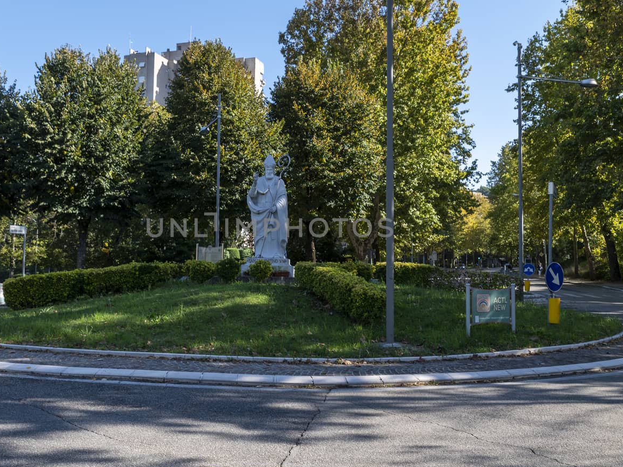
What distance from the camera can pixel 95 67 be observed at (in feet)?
95.7

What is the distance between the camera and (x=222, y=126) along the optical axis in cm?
2985

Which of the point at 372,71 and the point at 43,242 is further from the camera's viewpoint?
the point at 43,242

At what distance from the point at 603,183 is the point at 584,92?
5.86 m

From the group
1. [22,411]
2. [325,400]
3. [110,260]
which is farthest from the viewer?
[110,260]

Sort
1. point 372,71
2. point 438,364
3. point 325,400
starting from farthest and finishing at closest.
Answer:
point 372,71 → point 438,364 → point 325,400

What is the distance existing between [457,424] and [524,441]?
79 cm

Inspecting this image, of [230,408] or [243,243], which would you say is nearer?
[230,408]

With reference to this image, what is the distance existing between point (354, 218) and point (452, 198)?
8157mm

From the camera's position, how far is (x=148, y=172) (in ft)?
99.3

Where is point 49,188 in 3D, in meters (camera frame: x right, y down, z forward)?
(-12.94, -2.23, 26.40)

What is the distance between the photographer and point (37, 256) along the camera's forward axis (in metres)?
51.1

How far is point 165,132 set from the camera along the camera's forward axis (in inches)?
1239

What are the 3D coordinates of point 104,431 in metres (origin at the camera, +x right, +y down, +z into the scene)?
(-2.18, 2.08, 5.70)

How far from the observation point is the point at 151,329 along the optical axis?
11.7 meters

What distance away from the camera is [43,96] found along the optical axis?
2668cm

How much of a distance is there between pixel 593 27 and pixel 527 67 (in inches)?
500

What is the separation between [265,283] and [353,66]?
21550 millimetres

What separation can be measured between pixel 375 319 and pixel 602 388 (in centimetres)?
459

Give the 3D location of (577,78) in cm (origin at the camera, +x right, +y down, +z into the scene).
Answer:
(1271, -743, 2761)

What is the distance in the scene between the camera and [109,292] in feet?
58.0

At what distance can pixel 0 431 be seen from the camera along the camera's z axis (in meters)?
5.50

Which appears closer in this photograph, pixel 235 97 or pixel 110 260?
pixel 235 97
